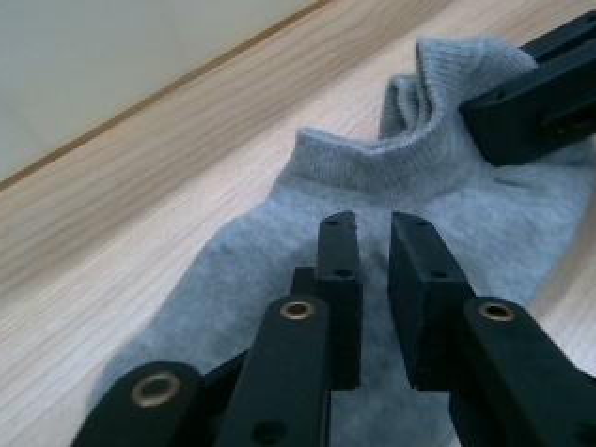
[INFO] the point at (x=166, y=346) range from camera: 10 cm.
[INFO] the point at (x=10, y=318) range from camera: 12 cm.
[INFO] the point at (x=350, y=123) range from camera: 16 cm.
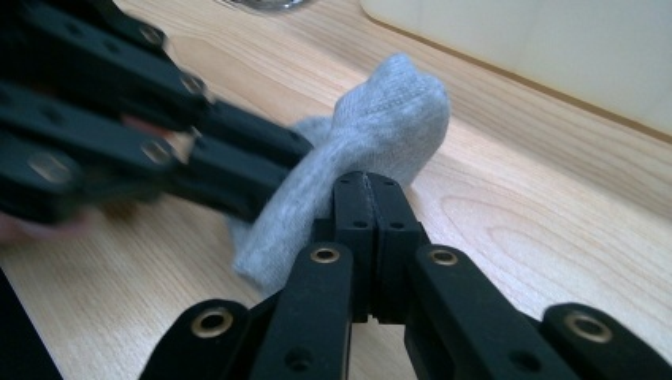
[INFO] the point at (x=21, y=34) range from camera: 9 cm.
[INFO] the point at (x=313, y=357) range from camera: 5 cm.
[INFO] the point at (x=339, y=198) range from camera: 8 cm.
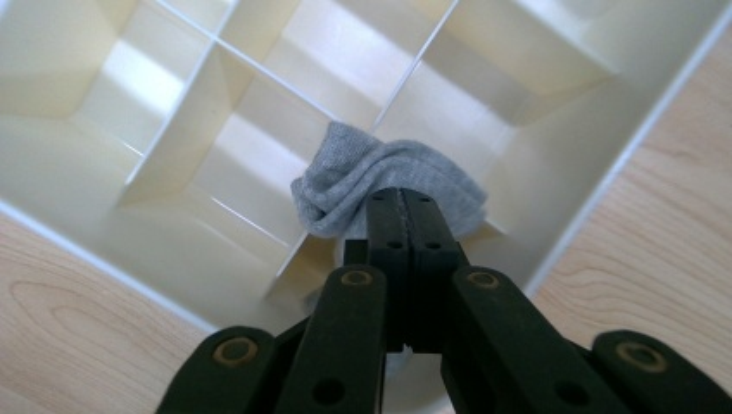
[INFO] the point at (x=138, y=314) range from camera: 18 cm.
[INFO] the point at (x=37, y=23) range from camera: 13 cm.
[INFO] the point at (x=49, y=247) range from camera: 17 cm.
